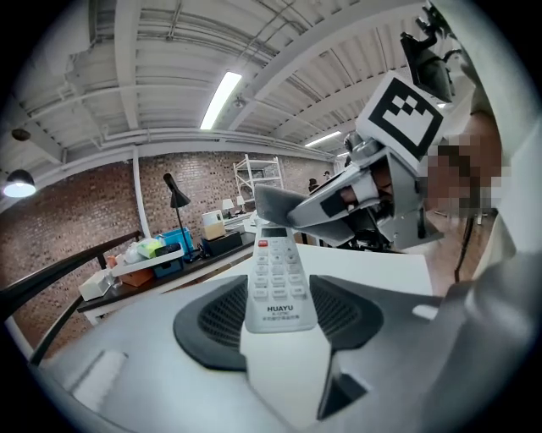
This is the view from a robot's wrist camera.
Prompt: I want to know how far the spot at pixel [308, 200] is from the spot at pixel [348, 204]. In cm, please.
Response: About 3.9 cm.

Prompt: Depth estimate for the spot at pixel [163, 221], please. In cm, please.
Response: Estimated at 189.1 cm.

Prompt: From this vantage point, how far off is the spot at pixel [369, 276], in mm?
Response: Maybe 259 mm.

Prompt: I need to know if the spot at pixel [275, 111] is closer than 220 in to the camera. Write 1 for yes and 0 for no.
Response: 1

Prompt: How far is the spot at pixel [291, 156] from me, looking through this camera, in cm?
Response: Close to 413.9 cm.

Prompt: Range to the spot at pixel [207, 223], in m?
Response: 1.120 m, roughly.

